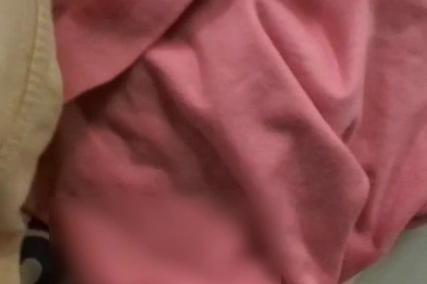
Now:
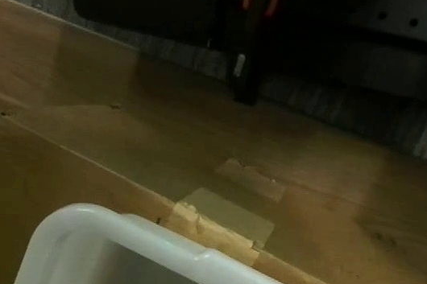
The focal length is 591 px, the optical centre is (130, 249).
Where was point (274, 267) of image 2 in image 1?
out of view
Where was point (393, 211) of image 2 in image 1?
out of view
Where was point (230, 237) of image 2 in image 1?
out of view
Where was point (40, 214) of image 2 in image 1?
out of view
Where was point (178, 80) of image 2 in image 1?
out of view
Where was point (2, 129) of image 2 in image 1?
out of view
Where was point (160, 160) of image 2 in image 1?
out of view
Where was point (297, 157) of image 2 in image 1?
out of view
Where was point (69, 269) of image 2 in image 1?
out of view
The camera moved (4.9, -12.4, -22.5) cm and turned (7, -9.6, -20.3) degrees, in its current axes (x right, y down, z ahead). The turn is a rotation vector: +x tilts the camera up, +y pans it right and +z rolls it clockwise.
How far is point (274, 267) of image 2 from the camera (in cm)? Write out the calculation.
Match in image 1: out of view, so can't triangulate
Depth by eye ≈ 39.2 cm
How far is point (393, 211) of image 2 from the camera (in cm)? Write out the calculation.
Match in image 1: out of view, so can't triangulate
Depth by eye ≈ 62.2 cm
